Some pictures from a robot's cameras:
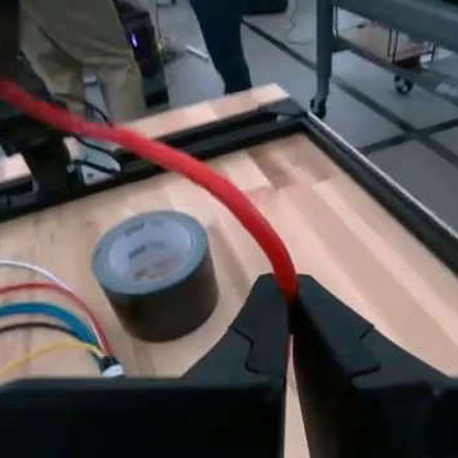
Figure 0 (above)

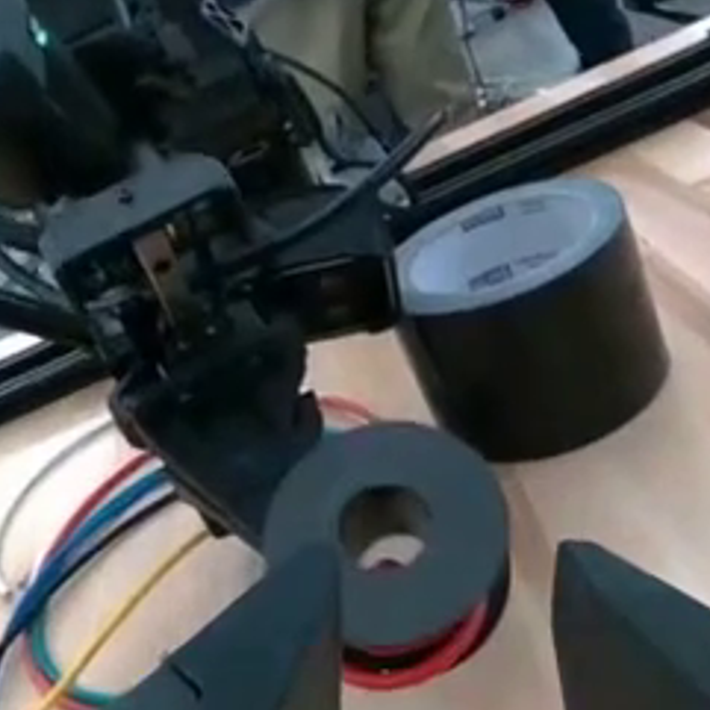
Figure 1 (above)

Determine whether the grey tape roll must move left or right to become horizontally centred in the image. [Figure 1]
left

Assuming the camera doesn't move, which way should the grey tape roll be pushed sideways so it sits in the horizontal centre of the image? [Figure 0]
right

